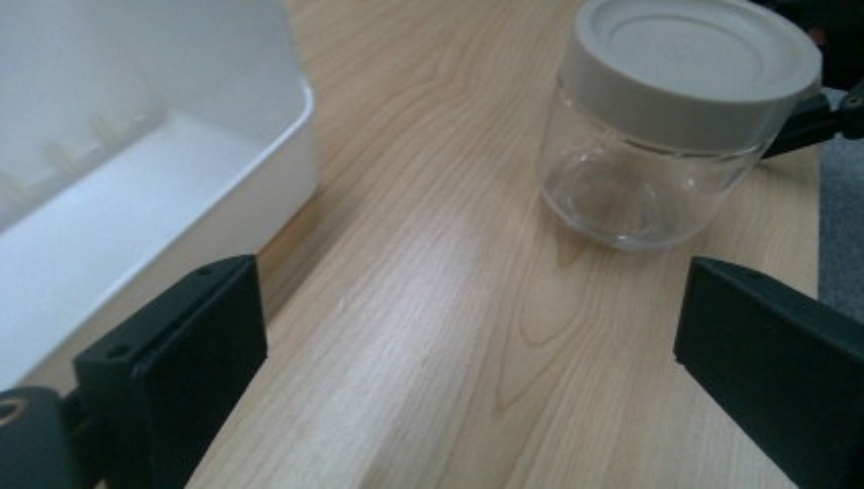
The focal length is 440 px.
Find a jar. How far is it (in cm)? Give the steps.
Position in the image: (646, 74)
Edge pixels: (557, 94), (766, 146)
Size in the image = sqrt((766 - 557)^2 + (146 - 94)^2) = 215 px
Physical size: about 7.1 cm
Depth = focal length * physical size / size in the image = 440 * 7.1 / 215 = 14.5 cm
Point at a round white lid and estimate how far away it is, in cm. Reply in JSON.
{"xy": [691, 72], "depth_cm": 14.9}
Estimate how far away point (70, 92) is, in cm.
21.7
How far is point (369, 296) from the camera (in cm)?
18.8
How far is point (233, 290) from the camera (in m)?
0.079
